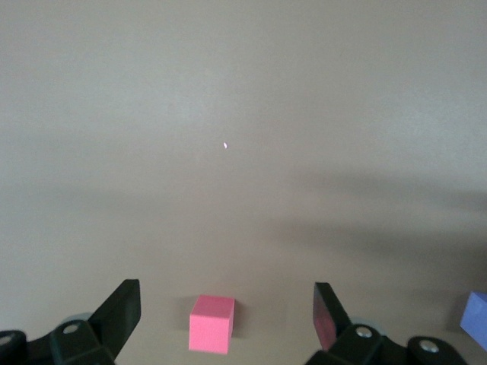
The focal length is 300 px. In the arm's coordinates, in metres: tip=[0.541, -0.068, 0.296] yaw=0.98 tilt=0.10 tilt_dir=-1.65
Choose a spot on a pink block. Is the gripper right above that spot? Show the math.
Pink block: at (211, 313)
Spot straight below the gripper: (255, 199)
Error right in the picture ≈ -0.067 m
Error up in the picture ≈ -0.169 m
Picture right, in the arm's axes = (cos(yaw), sin(yaw)) = (cos(0.98), sin(0.98)) = (0.557, 0.830)
Picture up, in the arm's axes = (-sin(yaw), cos(yaw)) = (-0.830, 0.557)
Move = error right * picture right + error up * picture up = -0.067 * (0.557, 0.830) + (-0.169) * (-0.830, 0.557) = (0.103, -0.150) m
New position = tip + move = (0.541, -0.068) + (0.103, -0.150) = (0.644, -0.218) m
Length of the move = sqrt(0.103^2 + (-0.150)^2) = 0.182 m
Lined up (within 0.02 m)? 0.182 >= 0.02, so no
